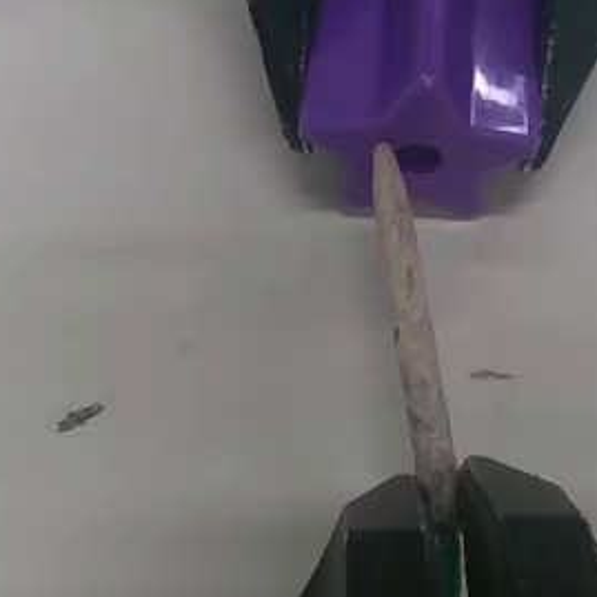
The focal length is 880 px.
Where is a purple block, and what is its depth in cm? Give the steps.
Location: (420, 58)
Edges: (311, 53), (535, 63)
Apparent span = sqrt((535 - 311)^2 + (63 - 53)^2) = 224 px
Actual span ≈ 3.1 cm
Depth = focal length * actual span / apparent span = 880 * 3.1 / 224 = 12.2 cm
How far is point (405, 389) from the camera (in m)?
0.11
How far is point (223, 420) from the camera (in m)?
0.13
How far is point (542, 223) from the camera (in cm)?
13.5
